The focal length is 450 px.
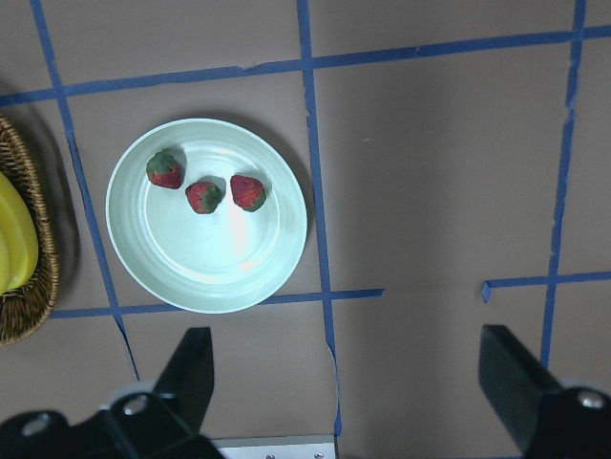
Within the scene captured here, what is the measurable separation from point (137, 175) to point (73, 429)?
0.367 meters

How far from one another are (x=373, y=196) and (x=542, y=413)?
350mm

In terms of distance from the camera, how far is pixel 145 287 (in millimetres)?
458

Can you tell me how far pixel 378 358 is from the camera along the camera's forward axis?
1.668 ft

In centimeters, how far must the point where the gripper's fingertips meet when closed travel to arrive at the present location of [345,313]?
33.7

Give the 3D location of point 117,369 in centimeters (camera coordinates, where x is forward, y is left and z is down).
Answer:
(52.7, 23.1, 16.7)

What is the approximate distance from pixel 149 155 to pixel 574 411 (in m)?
0.407

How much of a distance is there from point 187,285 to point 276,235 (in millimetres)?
111

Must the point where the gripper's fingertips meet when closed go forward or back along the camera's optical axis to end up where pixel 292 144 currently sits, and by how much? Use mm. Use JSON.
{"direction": "forward", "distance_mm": 273}

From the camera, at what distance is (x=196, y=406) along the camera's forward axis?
0.124 meters

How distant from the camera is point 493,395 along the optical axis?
13.4cm

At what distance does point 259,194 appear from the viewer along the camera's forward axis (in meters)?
0.421

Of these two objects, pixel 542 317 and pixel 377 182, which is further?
pixel 542 317

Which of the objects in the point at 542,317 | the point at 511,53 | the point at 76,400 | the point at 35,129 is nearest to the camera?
the point at 511,53

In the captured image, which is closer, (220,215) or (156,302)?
(220,215)

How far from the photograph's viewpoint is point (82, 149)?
44.1 cm

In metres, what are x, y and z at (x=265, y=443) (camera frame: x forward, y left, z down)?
(0.553, 0.058, 0.266)

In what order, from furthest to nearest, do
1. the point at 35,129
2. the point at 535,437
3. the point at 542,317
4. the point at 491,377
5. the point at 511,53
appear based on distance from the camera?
the point at 542,317, the point at 35,129, the point at 511,53, the point at 491,377, the point at 535,437

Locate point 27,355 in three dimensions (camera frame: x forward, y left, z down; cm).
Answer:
(52.6, 33.8, 15.0)

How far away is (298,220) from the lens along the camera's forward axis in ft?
1.439

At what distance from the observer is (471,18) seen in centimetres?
38.9

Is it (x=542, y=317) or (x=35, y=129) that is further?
(x=542, y=317)

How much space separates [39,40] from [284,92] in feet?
0.756

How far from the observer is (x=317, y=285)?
0.481m

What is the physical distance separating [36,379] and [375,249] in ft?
1.431

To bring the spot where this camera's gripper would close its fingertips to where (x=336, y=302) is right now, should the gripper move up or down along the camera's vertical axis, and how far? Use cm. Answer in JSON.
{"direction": "down", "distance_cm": 4.2}

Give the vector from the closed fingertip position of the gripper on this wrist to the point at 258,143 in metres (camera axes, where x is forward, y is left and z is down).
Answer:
(0.250, 0.062, -0.116)
